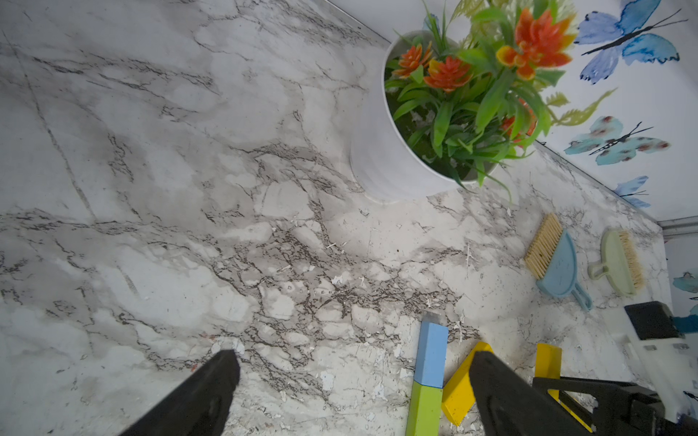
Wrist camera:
Depth reading at the surface at (259, 297)?
23.1 cm
Depth reading at the surface at (202, 334)?
20.9 cm
Depth reading at the surface at (157, 299)?
20.2 cm
Depth reading at the surface at (531, 79)?
11.8 cm
